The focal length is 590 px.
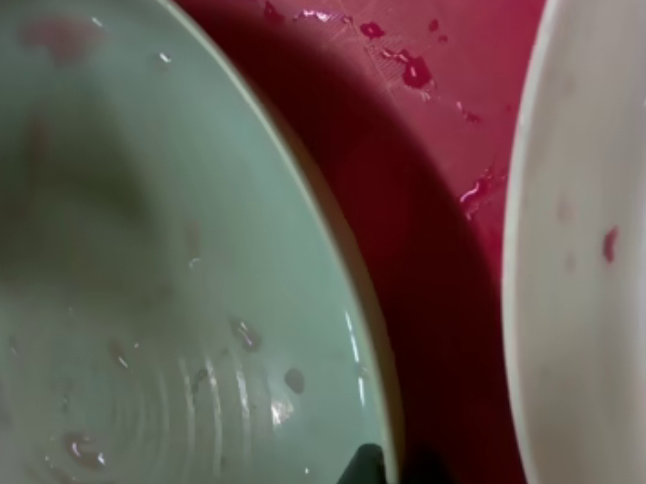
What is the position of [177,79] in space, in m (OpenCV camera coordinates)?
(-0.026, -0.029, 0.110)

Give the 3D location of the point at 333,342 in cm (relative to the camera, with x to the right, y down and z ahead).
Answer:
(0.2, 1.8, 10.3)

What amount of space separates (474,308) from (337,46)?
0.048 m

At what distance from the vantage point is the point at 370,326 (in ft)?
0.318

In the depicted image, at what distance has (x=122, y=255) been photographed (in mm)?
126

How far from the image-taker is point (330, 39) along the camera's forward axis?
0.325 ft

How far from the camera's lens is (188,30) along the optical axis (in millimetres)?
105

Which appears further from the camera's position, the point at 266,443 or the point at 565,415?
the point at 266,443

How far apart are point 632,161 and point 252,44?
6.7cm

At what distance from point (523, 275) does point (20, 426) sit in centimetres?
13.2

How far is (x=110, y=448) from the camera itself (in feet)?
0.452

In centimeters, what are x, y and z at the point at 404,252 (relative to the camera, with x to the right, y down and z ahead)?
(1.4, 0.2, 9.7)

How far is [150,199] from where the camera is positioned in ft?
0.390

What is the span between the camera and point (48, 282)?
140 millimetres

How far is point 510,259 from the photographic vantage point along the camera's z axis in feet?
0.276

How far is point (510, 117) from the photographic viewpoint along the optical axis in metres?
0.085

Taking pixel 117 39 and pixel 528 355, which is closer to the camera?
pixel 528 355

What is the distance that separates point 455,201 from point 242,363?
0.052 meters

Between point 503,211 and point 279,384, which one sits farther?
point 279,384

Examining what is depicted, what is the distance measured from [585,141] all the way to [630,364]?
33 millimetres

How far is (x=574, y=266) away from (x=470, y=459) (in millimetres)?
38
